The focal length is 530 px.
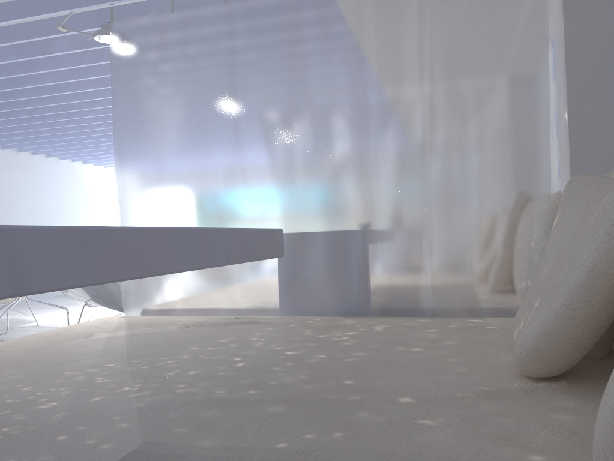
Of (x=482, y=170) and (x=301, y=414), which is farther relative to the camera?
(x=482, y=170)

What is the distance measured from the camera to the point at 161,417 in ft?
3.24

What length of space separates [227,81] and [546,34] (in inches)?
53.3

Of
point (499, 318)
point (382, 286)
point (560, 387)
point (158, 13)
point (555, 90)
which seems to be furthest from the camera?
point (555, 90)

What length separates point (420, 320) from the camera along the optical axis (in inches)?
77.8

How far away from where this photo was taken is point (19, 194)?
9.60 meters

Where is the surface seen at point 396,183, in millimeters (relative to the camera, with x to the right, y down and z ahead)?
(376, -195, 2231)

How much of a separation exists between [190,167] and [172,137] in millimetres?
180

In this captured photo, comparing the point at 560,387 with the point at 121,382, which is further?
the point at 121,382

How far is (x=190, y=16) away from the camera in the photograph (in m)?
2.52

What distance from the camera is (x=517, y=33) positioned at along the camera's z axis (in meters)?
2.13

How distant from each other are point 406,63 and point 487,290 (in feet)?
3.30

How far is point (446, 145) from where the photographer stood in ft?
7.20

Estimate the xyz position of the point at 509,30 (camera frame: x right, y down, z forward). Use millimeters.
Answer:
(813, -801, 2136)

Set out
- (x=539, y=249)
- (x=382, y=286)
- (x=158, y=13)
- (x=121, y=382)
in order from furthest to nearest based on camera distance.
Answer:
(x=158, y=13)
(x=382, y=286)
(x=539, y=249)
(x=121, y=382)

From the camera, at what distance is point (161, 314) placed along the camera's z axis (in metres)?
2.51

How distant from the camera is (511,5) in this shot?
213cm

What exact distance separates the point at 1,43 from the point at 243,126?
3.26 metres

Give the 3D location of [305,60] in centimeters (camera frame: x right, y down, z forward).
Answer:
(-1, -75, 236)

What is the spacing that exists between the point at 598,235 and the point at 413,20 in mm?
1503

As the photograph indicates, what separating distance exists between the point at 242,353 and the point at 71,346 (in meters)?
0.63

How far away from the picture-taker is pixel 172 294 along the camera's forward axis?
8.32 ft

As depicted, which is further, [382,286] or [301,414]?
[382,286]
